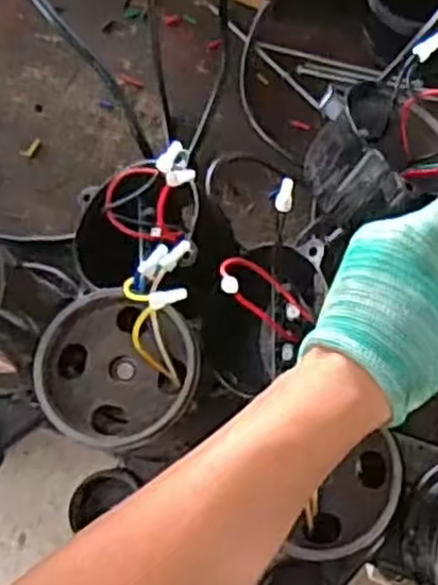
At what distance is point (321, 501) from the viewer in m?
0.44

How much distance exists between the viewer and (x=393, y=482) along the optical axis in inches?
16.65

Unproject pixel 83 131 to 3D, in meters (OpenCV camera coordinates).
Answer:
(-0.116, -0.144, 0.701)

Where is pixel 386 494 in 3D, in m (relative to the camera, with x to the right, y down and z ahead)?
(0.096, 0.113, 0.434)

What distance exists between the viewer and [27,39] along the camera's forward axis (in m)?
0.73

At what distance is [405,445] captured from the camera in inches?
24.02

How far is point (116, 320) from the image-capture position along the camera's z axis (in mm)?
479

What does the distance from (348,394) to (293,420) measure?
1.14 inches

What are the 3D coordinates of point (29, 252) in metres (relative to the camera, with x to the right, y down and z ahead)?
(-0.154, -0.035, 0.677)

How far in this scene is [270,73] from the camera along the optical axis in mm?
681

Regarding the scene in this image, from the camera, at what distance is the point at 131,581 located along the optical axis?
1.050 ft

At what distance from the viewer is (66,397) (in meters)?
0.48

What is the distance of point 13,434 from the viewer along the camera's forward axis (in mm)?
622
